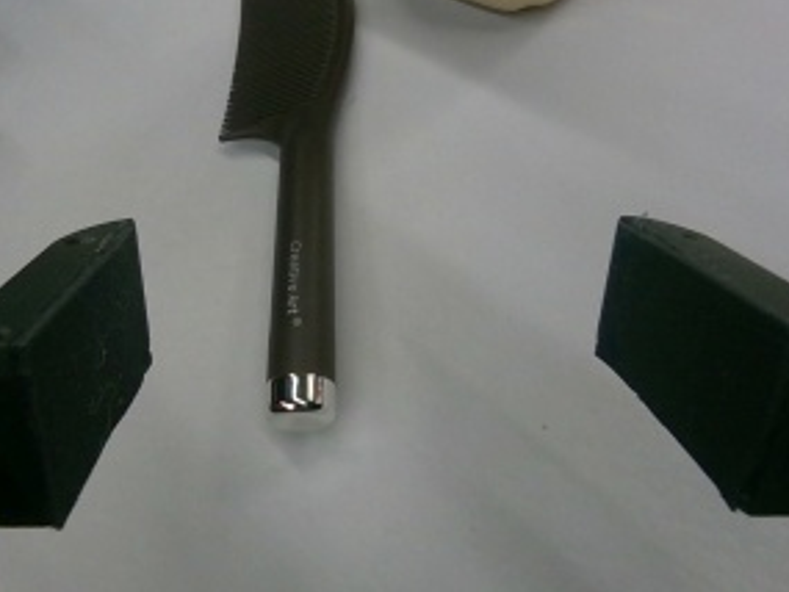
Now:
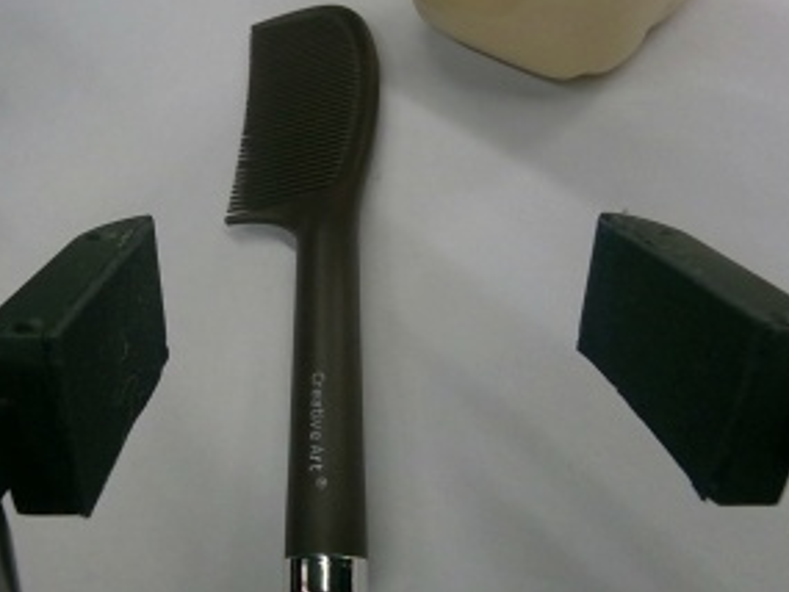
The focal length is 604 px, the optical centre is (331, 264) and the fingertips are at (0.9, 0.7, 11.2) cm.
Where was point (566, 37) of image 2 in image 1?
out of view
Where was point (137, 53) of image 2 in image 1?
[140, 9]
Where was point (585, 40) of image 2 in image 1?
out of view
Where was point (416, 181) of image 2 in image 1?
[385, 101]
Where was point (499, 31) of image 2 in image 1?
out of view
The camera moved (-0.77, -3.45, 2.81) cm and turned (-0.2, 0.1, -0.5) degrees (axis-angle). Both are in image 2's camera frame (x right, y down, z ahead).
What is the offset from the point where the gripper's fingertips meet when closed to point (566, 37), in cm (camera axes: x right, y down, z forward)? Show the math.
Match in image 1: out of view, so can't triangulate
Depth by eye ~ 18.1 cm
Right of the camera = (x - centre x) * depth / focal length = (566 - 331) * 18.1 / 604 = 7.0 cm
Down from the camera = (y - centre y) * depth / focal length = (37 - 264) * 18.1 / 604 = -6.8 cm
Offset = (right, down, depth) - fingertips = (7.0, -6.8, 18.1) - (0.9, 0.7, 11.2) = (6.1, -7.5, 6.9) cm
Between the fingers? no
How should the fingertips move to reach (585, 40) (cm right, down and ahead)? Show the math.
Match in image 1: out of view, so can't triangulate
Depth by eye ~ 18.1 cm
Right of the camera = (x - centre x) * depth / focal length = (585 - 331) * 18.1 / 604 = 7.6 cm
Down from the camera = (y - centre y) * depth / focal length = (40 - 264) * 18.1 / 604 = -6.7 cm
Offset = (right, down, depth) - fingertips = (7.6, -6.7, 18.1) - (0.9, 0.7, 11.2) = (6.7, -7.4, 6.9) cm
Between the fingers? no
